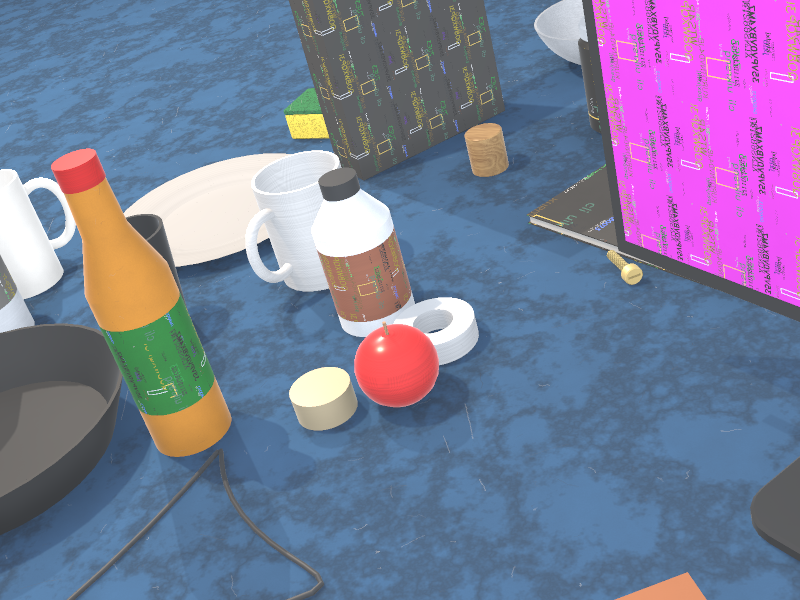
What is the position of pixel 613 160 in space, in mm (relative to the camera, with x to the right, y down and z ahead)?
(134, -87, 656)

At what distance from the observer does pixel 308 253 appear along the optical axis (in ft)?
2.970

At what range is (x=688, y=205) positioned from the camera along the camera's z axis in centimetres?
61.9

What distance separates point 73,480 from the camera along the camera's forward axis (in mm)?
762

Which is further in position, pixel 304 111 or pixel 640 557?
pixel 304 111

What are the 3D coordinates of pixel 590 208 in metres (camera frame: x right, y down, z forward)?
(0.167, -0.080, 0.915)

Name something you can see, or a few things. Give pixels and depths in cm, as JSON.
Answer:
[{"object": "bottle", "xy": [142, 316], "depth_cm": 70.8}, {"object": "cap", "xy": [323, 398], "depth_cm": 75.2}]

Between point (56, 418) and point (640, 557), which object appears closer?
point (640, 557)

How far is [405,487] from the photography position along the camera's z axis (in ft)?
2.254

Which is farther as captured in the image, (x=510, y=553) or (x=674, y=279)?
(x=674, y=279)

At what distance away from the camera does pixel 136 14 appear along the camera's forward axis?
190.8cm

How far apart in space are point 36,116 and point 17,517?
94.5cm

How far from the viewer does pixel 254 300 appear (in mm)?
938

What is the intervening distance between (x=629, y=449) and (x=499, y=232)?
0.316 meters

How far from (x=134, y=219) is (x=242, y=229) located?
0.161 meters

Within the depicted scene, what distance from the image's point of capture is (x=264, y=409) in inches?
31.36

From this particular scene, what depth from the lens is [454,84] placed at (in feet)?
3.635

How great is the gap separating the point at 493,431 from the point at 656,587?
0.195 metres
